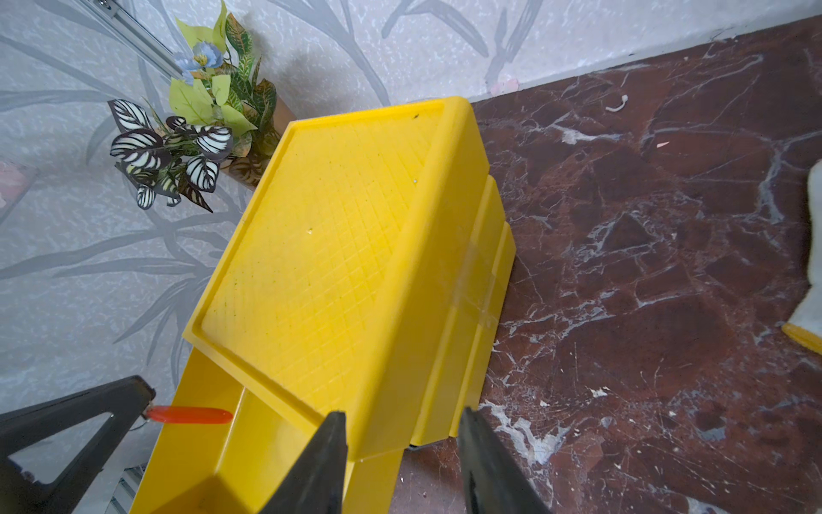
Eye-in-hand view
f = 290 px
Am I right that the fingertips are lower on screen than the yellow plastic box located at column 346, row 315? Yes.
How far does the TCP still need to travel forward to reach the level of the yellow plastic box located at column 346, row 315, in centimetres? About 7.2 cm.
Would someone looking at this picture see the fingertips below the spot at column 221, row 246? Yes.
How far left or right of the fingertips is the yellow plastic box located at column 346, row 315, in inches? That's 1.3 in left.
